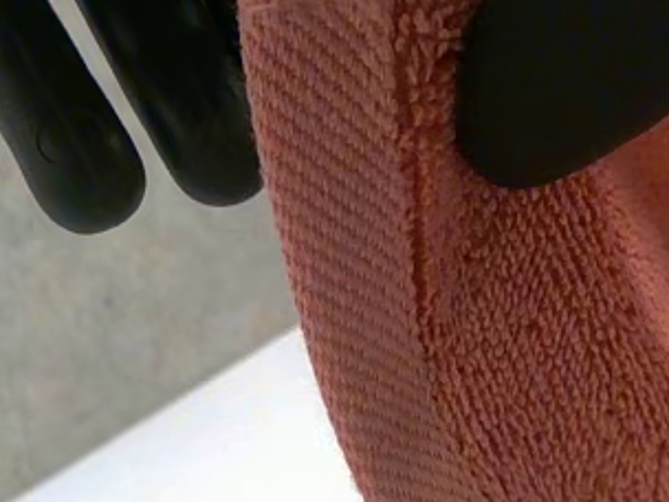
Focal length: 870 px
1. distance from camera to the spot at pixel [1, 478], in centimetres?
68.3 cm.
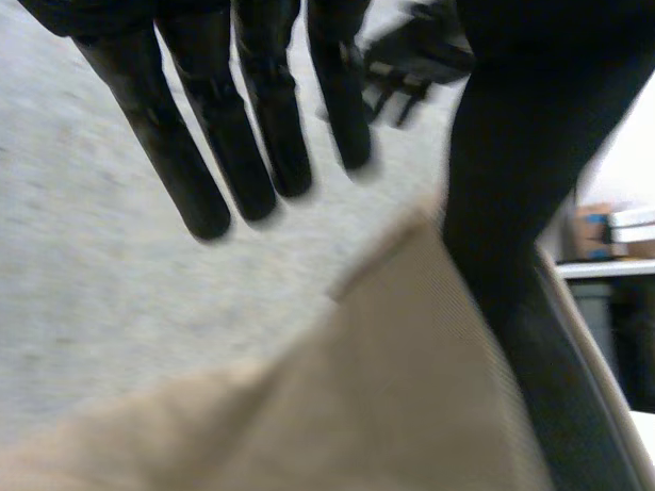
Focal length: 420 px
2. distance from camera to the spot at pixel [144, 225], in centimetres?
66.0 cm.
